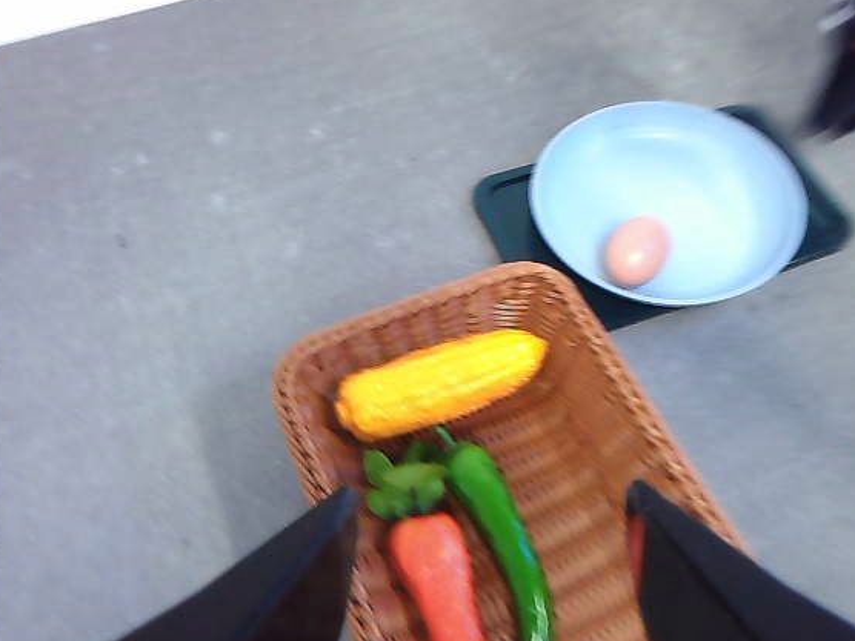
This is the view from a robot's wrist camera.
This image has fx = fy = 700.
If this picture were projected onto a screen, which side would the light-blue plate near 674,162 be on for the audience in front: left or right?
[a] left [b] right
b
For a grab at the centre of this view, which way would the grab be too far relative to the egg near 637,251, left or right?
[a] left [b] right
a
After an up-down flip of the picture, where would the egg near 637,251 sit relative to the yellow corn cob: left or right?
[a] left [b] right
b
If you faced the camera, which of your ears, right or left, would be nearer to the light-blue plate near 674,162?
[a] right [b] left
b
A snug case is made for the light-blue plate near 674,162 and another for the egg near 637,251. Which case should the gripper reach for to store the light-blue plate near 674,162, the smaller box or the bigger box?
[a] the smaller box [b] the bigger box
b
